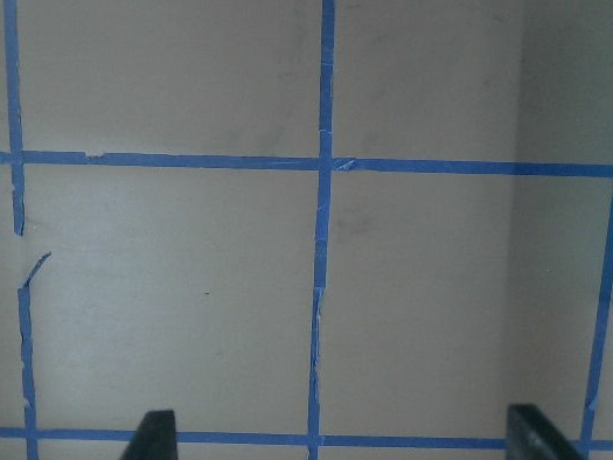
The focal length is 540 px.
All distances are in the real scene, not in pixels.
[request] How far off is the spot at pixel column 105, row 411 from the spot at pixel column 443, row 123?
[reply] about 14.7 inches
[request] How far off is the spot at pixel column 434, row 260 from the spot at pixel column 50, row 242?
[reply] about 12.4 inches
[request] How far off is the spot at pixel column 244, row 30 from the spot at pixel column 537, row 257?
[reply] about 11.7 inches
[request] Range to the spot at pixel column 537, row 257?
[reply] about 17.7 inches
